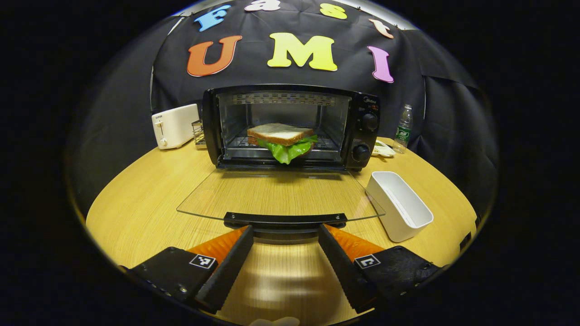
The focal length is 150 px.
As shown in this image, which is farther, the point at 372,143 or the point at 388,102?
the point at 388,102

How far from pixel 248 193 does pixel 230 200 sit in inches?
1.31

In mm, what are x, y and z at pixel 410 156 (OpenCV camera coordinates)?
(446, -40, 387)

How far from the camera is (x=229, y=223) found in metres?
0.142

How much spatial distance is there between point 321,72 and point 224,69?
0.433 m

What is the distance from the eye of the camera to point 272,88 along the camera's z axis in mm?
191

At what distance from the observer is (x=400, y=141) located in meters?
0.383

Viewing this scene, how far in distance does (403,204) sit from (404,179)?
12.0cm

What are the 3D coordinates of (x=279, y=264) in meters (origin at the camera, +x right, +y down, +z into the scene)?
(-0.010, 0.122, 0.124)

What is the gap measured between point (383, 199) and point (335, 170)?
119mm

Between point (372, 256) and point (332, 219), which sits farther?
point (332, 219)

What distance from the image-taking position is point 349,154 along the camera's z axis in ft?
0.828

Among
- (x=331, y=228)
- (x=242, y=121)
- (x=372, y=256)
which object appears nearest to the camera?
(x=372, y=256)

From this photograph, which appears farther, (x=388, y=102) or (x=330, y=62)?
(x=388, y=102)

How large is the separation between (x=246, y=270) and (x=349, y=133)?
0.276m

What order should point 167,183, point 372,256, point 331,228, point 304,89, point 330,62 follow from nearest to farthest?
point 372,256 → point 331,228 → point 304,89 → point 167,183 → point 330,62

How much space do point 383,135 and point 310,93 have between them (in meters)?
0.658

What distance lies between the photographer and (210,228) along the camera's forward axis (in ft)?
0.513

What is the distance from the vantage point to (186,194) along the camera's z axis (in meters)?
0.210

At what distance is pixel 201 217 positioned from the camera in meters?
0.171

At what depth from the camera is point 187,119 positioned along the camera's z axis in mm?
404

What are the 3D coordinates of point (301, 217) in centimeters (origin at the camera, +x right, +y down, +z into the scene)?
(1.4, 6.1, 14.5)

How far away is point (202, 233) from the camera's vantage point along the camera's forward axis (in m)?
0.146
